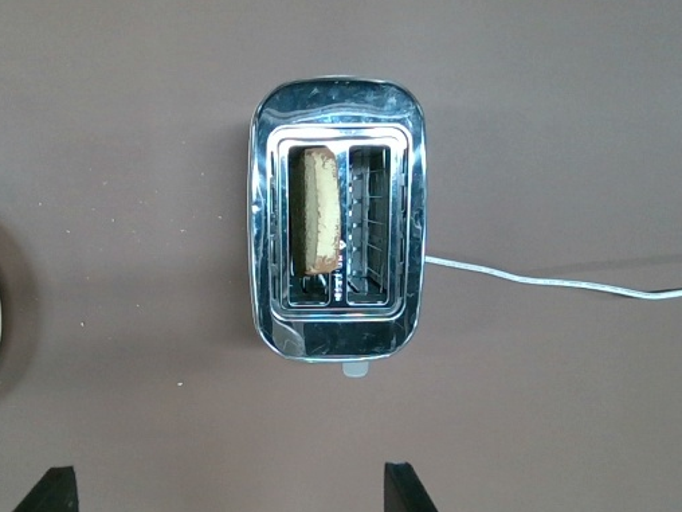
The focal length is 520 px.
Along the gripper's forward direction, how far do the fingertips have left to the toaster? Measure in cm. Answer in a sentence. The fingertips would draw even with the toaster after a forward move of 29.2 centimetres.
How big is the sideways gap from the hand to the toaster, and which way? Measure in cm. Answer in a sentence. With respect to the gripper tips, the lateral displacement of the toaster is 7.7 centimetres right.
